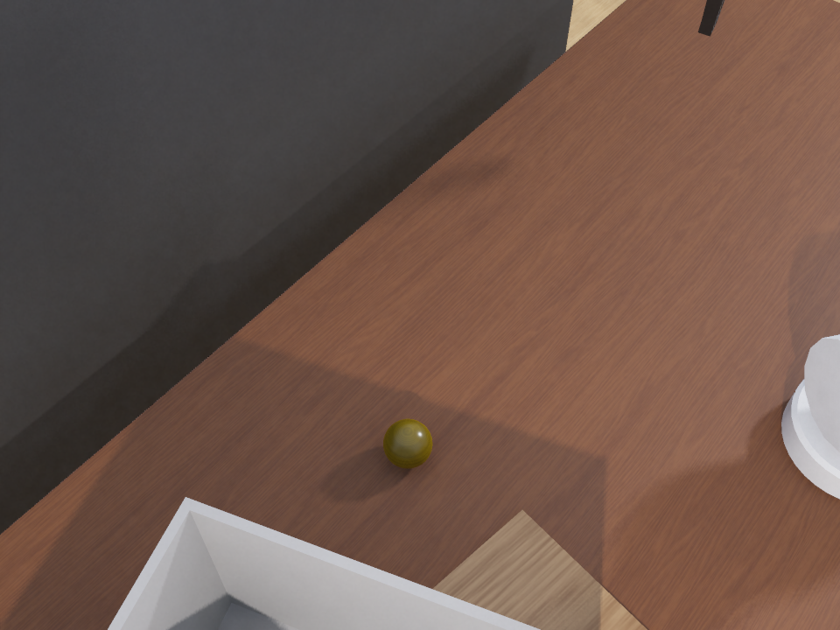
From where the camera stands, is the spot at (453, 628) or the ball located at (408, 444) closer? the spot at (453, 628)
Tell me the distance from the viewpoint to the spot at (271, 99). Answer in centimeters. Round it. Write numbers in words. one hundred four centimetres
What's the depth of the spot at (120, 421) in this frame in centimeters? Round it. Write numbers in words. one hundred thirteen centimetres
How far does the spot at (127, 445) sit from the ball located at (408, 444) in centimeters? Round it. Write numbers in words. twenty-five centimetres
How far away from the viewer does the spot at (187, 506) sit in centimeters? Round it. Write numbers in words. fifty-nine centimetres
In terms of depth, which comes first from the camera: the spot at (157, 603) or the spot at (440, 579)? the spot at (157, 603)
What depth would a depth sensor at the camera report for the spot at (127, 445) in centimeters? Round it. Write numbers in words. eighty-one centimetres
